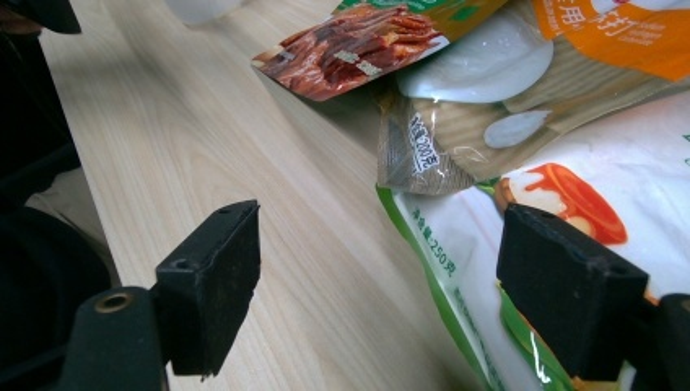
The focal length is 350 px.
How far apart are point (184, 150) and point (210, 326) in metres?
0.201

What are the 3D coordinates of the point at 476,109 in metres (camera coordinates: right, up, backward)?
(0.062, 0.040, -0.164)

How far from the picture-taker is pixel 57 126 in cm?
99.7

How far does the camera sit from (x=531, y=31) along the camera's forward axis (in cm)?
19.8

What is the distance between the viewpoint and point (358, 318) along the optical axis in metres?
0.159

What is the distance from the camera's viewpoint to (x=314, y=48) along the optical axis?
0.787 ft

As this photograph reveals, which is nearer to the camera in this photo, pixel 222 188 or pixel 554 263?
pixel 554 263

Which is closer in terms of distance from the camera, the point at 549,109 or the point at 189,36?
the point at 549,109

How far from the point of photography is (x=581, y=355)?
67mm

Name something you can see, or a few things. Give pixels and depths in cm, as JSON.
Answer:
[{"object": "orange label", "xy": [628, 36], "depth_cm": 16.0}]

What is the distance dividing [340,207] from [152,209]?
0.119 m

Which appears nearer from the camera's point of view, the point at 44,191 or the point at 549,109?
the point at 549,109

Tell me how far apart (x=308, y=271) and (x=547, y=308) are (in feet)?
0.388

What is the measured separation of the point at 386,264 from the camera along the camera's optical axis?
0.559 feet

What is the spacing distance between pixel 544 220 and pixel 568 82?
106 mm

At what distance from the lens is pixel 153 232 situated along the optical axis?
207 mm

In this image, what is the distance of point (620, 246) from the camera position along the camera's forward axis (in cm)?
10.9

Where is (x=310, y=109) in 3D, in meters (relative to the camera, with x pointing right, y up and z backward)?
(-0.023, 0.059, -0.241)
